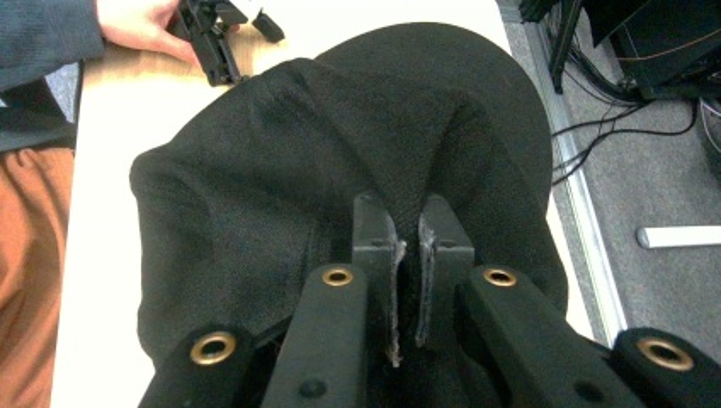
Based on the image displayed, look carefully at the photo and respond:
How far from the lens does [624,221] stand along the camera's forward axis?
1312 millimetres

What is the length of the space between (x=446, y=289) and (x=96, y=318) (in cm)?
41.3

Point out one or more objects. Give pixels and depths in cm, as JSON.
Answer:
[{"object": "black cloth", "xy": [272, 153], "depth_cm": 16.8}]

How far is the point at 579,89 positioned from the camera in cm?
145.4

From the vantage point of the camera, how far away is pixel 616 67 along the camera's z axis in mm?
1512

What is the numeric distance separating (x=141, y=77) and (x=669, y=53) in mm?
1521

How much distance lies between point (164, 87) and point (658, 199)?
164.7cm

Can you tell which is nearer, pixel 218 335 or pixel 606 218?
pixel 218 335

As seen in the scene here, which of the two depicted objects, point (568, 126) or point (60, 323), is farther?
point (568, 126)

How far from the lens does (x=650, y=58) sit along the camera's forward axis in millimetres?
1257

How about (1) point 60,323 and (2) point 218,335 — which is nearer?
(2) point 218,335

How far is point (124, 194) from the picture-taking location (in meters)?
0.412

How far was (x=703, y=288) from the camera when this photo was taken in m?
1.294

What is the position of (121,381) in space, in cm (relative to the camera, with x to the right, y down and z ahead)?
(-23.3, 17.4, 35.8)

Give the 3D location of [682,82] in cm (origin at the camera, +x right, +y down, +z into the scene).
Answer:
(127.1, -47.7, 144.5)

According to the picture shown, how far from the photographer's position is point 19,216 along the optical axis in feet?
1.281

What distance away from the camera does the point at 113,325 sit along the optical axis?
1.213 ft

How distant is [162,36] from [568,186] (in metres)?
1.315
